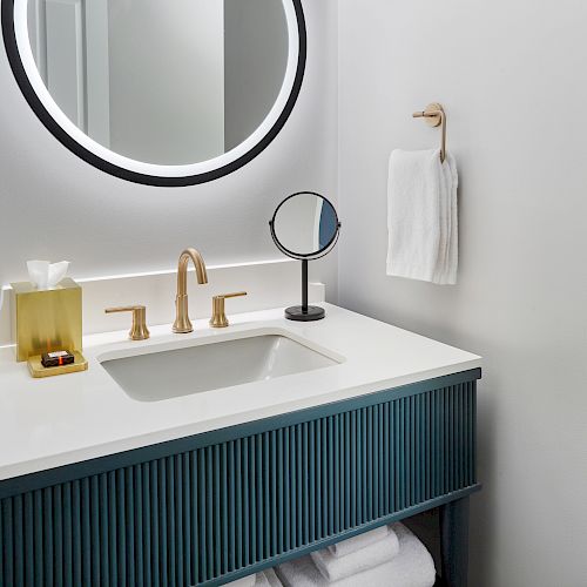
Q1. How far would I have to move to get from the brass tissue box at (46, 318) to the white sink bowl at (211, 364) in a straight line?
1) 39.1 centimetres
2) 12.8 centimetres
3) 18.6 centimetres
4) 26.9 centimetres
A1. 1) 39.1 centimetres

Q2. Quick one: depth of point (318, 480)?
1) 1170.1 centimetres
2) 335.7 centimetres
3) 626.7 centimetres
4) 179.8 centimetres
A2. 4) 179.8 centimetres

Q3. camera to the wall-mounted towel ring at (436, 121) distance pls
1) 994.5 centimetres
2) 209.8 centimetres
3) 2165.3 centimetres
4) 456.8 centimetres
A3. 2) 209.8 centimetres

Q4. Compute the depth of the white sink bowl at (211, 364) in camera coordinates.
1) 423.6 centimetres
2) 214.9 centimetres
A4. 2) 214.9 centimetres

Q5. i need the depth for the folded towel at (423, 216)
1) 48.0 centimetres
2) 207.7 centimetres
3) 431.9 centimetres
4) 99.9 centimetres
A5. 2) 207.7 centimetres

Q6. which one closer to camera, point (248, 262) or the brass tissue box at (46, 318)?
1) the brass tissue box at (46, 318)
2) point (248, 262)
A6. 1) the brass tissue box at (46, 318)

